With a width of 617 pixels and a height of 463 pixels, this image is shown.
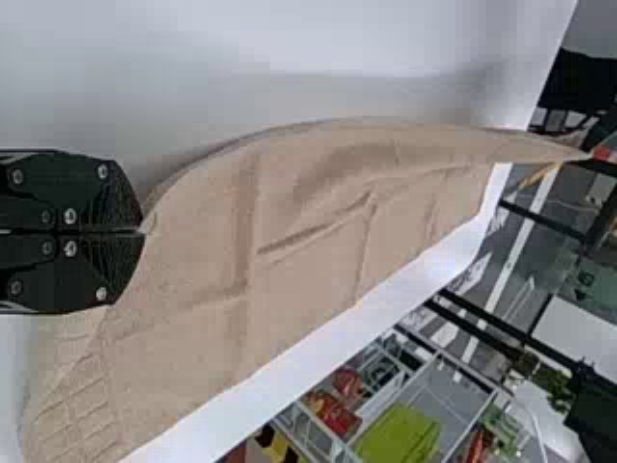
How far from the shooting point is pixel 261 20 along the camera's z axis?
291mm

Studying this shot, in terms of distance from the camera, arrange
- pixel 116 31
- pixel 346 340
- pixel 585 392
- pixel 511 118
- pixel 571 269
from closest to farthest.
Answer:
pixel 116 31, pixel 346 340, pixel 511 118, pixel 585 392, pixel 571 269

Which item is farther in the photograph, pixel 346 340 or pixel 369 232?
pixel 346 340

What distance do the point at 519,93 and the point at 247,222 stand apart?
59.7 centimetres

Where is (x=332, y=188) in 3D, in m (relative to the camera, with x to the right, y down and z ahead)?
(0.023, -0.044, 0.424)

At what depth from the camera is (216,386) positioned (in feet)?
1.419

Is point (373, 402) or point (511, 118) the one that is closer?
point (511, 118)

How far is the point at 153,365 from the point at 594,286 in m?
10.835

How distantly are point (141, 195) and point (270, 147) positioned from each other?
0.366ft

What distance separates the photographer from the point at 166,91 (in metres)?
0.262

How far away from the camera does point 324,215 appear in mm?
448

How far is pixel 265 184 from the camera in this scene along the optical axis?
1.186 ft

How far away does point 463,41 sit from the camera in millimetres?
512

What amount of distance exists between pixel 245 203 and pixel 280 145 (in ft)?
0.186

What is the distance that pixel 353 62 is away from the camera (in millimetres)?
384

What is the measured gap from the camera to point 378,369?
2685mm

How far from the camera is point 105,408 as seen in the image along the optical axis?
0.334 m

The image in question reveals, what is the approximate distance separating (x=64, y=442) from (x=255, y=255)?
21.6 cm

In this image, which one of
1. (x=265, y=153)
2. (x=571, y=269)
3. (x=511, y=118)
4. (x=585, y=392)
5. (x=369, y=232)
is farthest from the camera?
(x=571, y=269)

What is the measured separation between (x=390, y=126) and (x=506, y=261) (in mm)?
5532

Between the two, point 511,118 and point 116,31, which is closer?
point 116,31

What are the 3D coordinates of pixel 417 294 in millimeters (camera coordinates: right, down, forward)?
(207, 120, 816)

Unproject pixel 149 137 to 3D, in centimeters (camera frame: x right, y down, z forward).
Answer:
(-10.5, -6.1, 26.8)
